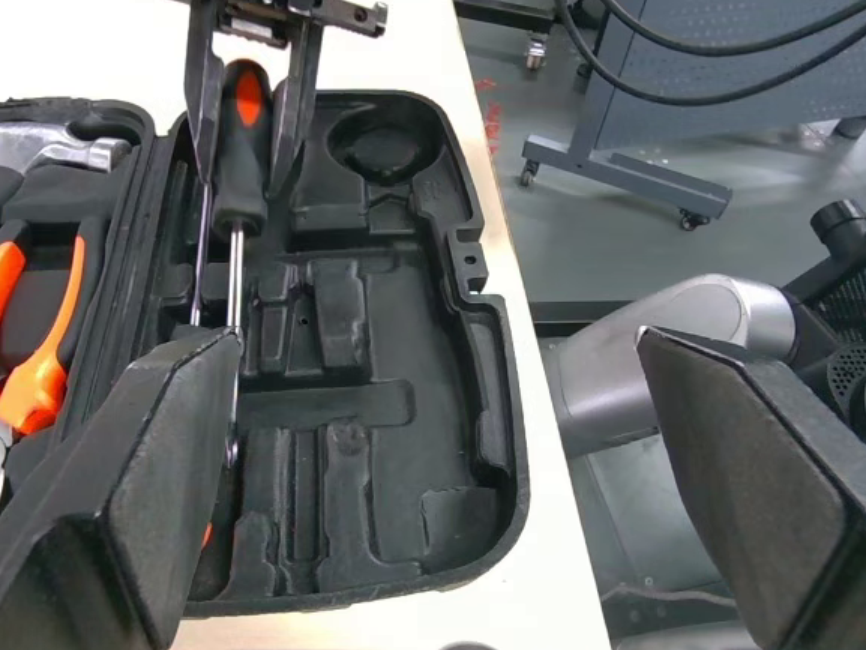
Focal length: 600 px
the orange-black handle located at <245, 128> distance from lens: 24.9 cm.
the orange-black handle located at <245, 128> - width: 2.2 cm.
